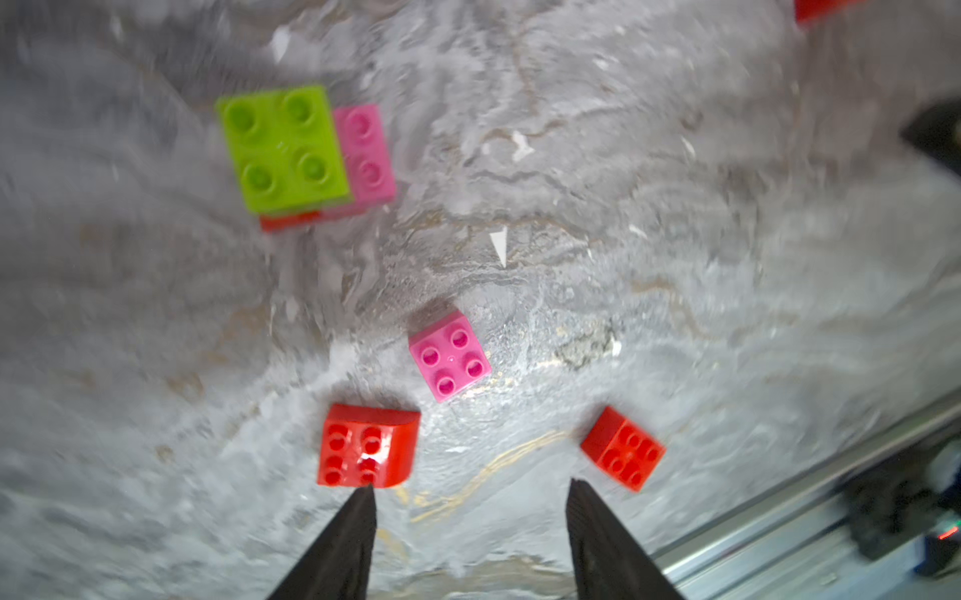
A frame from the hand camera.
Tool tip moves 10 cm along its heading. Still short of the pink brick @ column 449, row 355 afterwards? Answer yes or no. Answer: no
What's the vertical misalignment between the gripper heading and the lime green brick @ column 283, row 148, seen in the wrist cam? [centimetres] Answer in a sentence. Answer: In the eye-in-hand camera, the up/down gap between the gripper's aim and the lime green brick @ column 283, row 148 is 8.2 cm up.
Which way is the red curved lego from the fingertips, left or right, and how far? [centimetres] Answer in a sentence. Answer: Seen from the wrist camera, the red curved lego is offset from the fingertips by 5.0 cm left.
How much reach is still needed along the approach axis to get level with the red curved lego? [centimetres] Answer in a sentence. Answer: The axial distance from the jaws to the red curved lego is 5.2 cm.
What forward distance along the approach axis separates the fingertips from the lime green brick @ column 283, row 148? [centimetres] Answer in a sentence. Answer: The approach-axis offset between the TCP and the lime green brick @ column 283, row 148 is 5.2 cm.
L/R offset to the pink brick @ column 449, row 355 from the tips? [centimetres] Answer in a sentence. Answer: Compared with the fingertips, the pink brick @ column 449, row 355 sits off to the side by 1.1 cm left.
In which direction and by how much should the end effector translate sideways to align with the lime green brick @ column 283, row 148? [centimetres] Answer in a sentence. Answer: Seen from the wrist camera, the lime green brick @ column 283, row 148 is offset from the fingertips by 5.9 cm left.
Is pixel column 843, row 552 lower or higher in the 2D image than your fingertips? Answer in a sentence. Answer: Pixel column 843, row 552 is lower in the 2D image.
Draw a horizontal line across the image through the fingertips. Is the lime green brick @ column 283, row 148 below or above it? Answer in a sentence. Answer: The lime green brick @ column 283, row 148 appears above the fingertips in the image.
